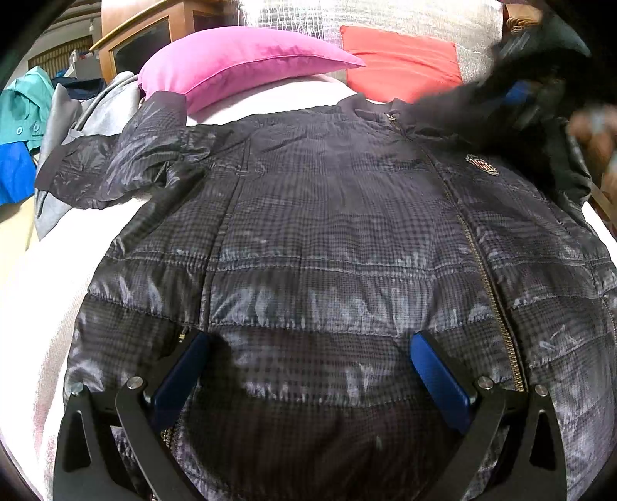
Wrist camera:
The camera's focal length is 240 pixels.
- For this image, is the surface at <174, 192> less than 0.09 m away from the camera?
- Nope.
- Could you estimate how far the surface at <286, 236> is from the camera?
- The depth is 0.132 m.
- Which has the larger distance to the camera, the surface at <307, 104> or the surface at <351, 195>?
- Probably the surface at <307, 104>.
- The surface at <203, 101> and the surface at <175, 228>: which one is nearer to the camera?
- The surface at <175, 228>, by the look of it.
- Tell me how far it is between the surface at <203, 101> and the surface at <286, 236>.
- It comes to 0.340 m.
- what is distance of the surface at <427, 404> to the camera
- 0.082 m.
- Checking: how far is the surface at <351, 195> from the surface at <427, 404>?
- Roughly 0.137 m.
